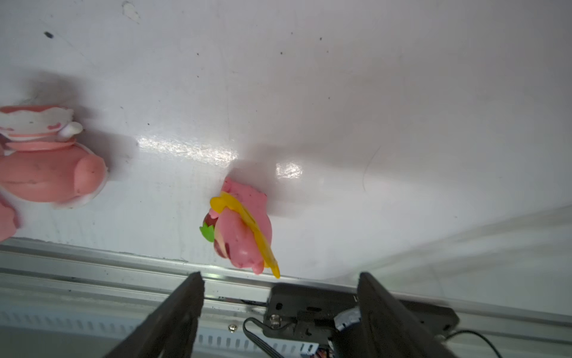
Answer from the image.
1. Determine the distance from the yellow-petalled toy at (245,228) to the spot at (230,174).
Just about 2.0 inches.
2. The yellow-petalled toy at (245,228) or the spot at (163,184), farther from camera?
The spot at (163,184) is the farther one.
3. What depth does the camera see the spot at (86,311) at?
Estimated at 8.3 inches.
